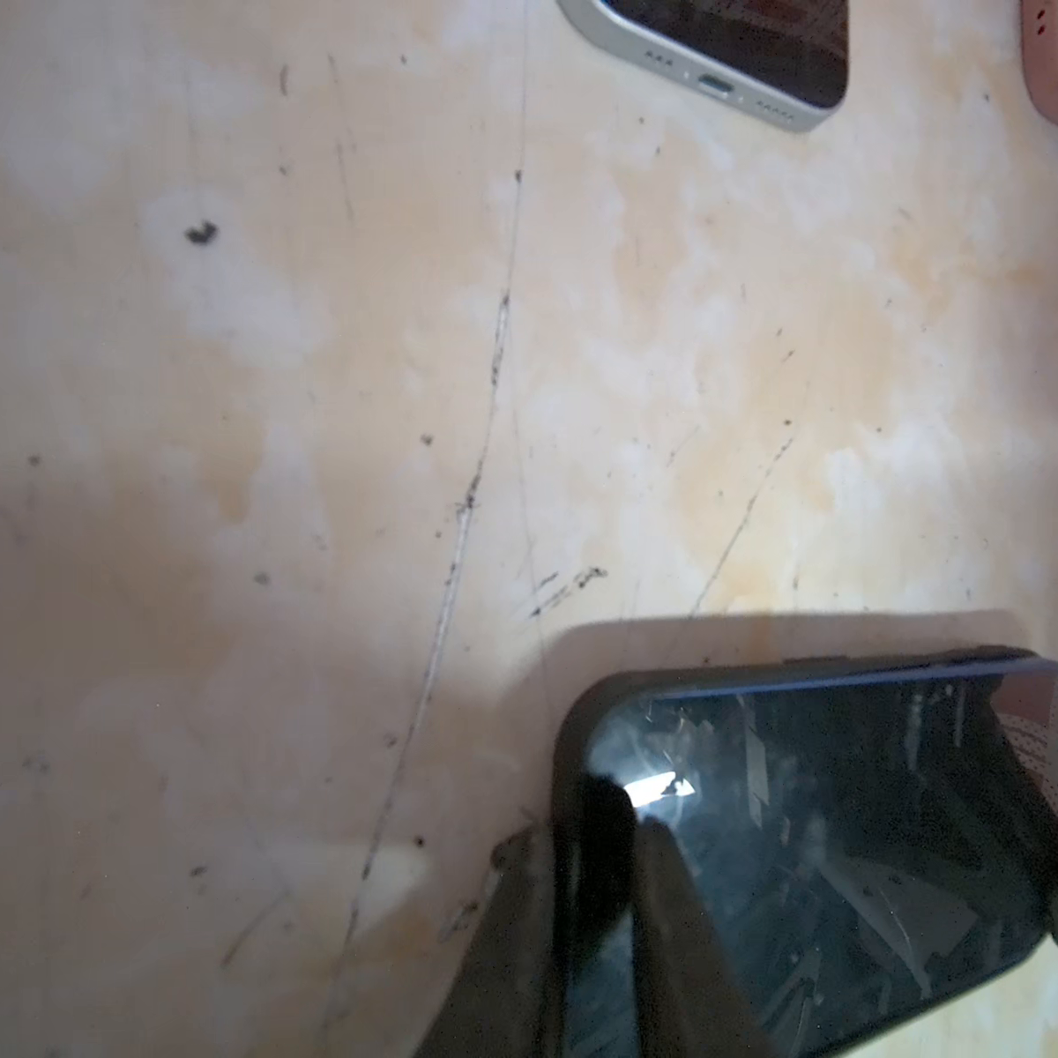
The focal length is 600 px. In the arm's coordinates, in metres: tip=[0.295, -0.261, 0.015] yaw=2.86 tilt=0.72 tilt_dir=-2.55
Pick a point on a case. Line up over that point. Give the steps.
Case: at (569, 750)
Going straight down, the gripper lands at: (588, 868)
Error right in the image ≈ -0.003 m
Error up in the image ≈ 0.016 m
Image right, in the arm's axes = (cos(yaw), sin(yaw)) = (cos(2.86), sin(2.86)) = (-0.961, 0.278)
Image up, in the arm's axes = (-sin(yaw), cos(yaw)) = (-0.278, -0.961)
Move = error right × image right + error up × image up = -0.003 × (-0.961, 0.278) + 0.016 × (-0.278, -0.961) = (-0.002, -0.016) m
Target = tip + move = (0.295, -0.261) + (-0.002, -0.016) = (0.293, -0.277) m
Length of the move = √((-0.002)² + (-0.016)²) = 0.016 m
Lined up already (within 0.02 m)? 0.016 < 0.02, so yes
